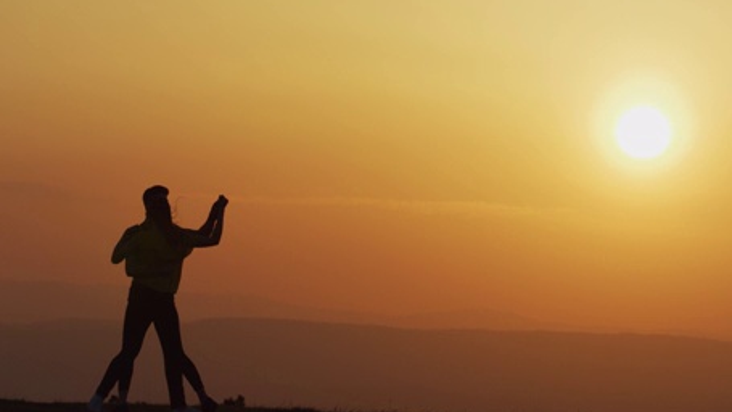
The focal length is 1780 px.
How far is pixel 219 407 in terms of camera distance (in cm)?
2665

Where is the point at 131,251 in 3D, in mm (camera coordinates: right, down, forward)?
(-3192, 623, 24334)

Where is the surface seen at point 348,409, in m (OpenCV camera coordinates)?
(-0.28, 3.22, 28.25)

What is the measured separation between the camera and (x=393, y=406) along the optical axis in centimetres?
2899

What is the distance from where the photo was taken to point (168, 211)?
962 inches

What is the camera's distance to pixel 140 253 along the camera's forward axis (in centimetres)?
2430

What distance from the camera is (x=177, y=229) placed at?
24.3 m

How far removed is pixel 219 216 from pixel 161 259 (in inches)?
38.7

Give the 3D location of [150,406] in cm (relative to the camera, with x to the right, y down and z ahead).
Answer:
(-324, 301, 2691)

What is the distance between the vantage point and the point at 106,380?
24.3 meters

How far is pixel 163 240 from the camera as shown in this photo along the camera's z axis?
24.2 m

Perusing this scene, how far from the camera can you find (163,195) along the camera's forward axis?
2441 cm

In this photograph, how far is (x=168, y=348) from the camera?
80.9ft
